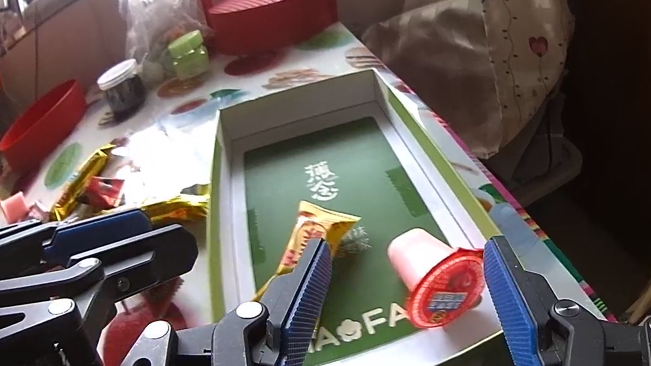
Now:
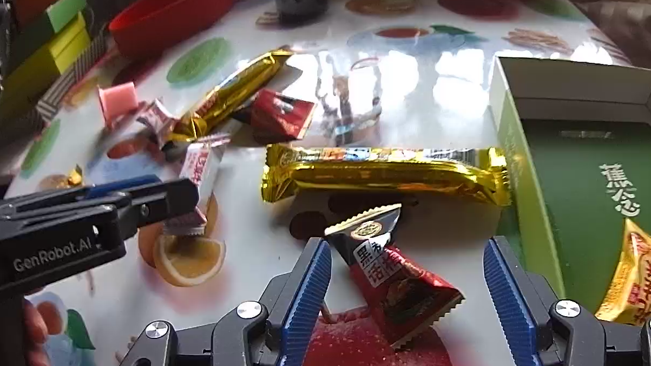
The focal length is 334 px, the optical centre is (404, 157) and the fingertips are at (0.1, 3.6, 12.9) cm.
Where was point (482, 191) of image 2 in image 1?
[202, 210]
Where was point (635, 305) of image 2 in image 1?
[288, 266]
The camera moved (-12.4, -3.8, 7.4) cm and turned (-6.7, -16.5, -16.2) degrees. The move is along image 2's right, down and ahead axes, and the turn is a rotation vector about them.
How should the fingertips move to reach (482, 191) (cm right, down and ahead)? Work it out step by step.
Same point in image 1: (202, 210)
Lens distortion: too large to triangulate
Depth by eye ≈ 16.8 cm
Right of the camera = (x − centre x) × depth / focal length = (482 − 404) × 16.8 / 334 = 3.9 cm
Down from the camera = (y − centre y) × depth / focal length = (191 − 157) × 16.8 / 334 = 1.7 cm
Offset = (right, down, depth) − fingertips = (3.9, 1.7, 16.8) − (0.1, 3.6, 12.9) = (3.8, -1.9, 3.9) cm
If I closed now, would that point be between the fingertips? no
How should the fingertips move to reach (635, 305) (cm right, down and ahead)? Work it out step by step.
Same point in image 1: (288, 266)
Lens distortion: too large to triangulate
Depth by eye ≈ 10.9 cm
Right of the camera ≈ 10.1 cm
Down from the camera ≈ 6.5 cm
Offset = (right, down, depth) − fingertips = (10.1, 6.5, 10.9) − (0.1, 3.6, 12.9) = (10.0, 2.9, -2.0) cm
If I closed now, would that point be between the fingertips? no
